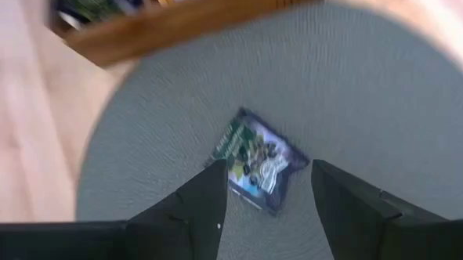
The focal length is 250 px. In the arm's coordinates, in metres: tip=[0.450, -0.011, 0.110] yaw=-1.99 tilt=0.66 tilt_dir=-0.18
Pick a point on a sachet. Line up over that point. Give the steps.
Sachet: at (255, 160)
Spot straight below the gripper: (284, 183)
Gap right in the picture ≈ -0.022 m
Gap up in the picture ≈ 0.018 m
Picture right, in the arm's axes = (cos(yaw), sin(yaw)) = (cos(-1.99), sin(-1.99)) = (-0.407, -0.913)
Picture up, in the arm's axes = (-sin(yaw), cos(yaw)) = (0.913, -0.407)
Move = gap right × picture right + gap up × picture up = -0.022 × (-0.407, -0.913) + 0.018 × (0.913, -0.407) = (0.025, 0.013) m
Goal = tip + move = (0.450, -0.011) + (0.025, 0.013) = (0.475, 0.002) m
Distance to move = √(0.025² + 0.013²) = 0.028 m
Lined up to begin with (within 0.02 m)? 0.028 ≥ 0.02, so no
